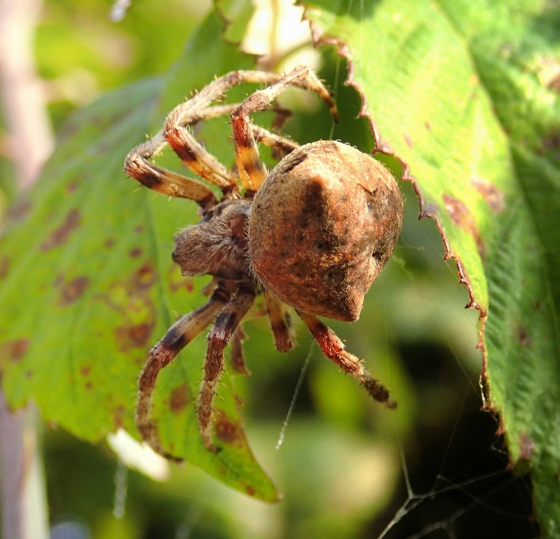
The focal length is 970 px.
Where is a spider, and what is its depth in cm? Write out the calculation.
Pixel: (268, 236)
Endpoints: (217, 449), (295, 69)
Size in the image = √((295 - 217)² + (449 - 69)²) = 388 px
True size ≈ 2.7 cm
Distance = focal length · true size / size in the image = 970 · 2.7 / 388 = 6.8 cm
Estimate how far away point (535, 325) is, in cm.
6.9
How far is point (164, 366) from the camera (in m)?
0.075
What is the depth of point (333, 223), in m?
0.062
